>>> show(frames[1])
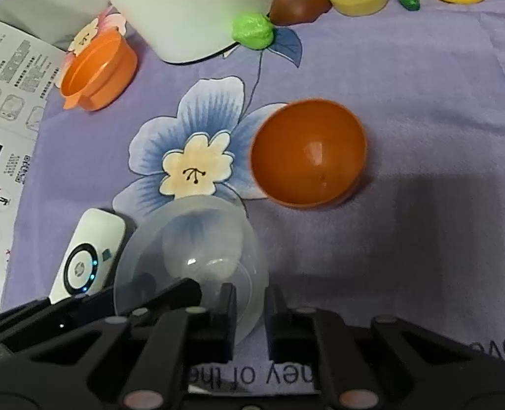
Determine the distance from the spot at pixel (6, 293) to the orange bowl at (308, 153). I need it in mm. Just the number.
346
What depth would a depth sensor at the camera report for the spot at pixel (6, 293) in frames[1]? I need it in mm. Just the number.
326
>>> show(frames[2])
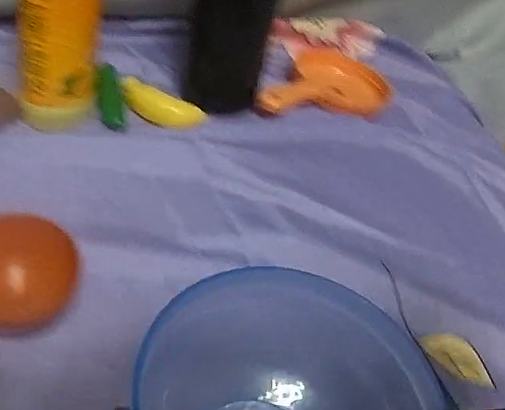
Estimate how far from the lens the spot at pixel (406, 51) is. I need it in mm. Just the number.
606
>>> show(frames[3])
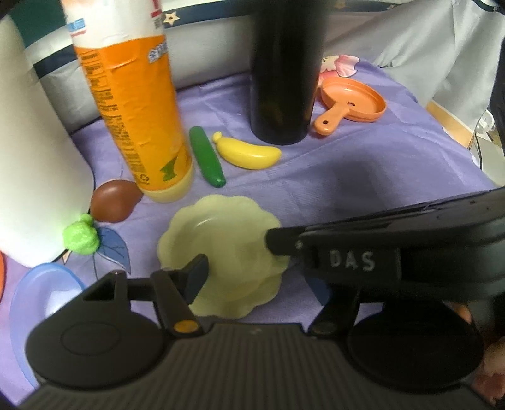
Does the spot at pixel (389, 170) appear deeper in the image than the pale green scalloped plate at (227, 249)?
yes
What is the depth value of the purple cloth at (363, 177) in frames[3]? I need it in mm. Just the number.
213
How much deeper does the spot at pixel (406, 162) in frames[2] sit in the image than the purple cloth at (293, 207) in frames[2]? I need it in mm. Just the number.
78
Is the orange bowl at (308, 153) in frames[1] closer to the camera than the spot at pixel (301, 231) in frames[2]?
yes
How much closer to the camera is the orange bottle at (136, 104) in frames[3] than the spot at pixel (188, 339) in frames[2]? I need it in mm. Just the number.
47
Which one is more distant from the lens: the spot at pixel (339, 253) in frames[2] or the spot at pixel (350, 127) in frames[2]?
spot at pixel (350, 127) in frames[2]
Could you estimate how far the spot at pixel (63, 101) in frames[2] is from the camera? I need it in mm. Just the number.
367
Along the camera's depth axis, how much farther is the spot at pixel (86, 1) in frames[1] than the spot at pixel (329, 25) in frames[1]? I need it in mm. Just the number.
164
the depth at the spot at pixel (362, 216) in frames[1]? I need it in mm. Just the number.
200
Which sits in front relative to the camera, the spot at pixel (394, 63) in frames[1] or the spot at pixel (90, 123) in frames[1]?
spot at pixel (394, 63) in frames[1]
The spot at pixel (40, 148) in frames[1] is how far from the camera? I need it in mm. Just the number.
388
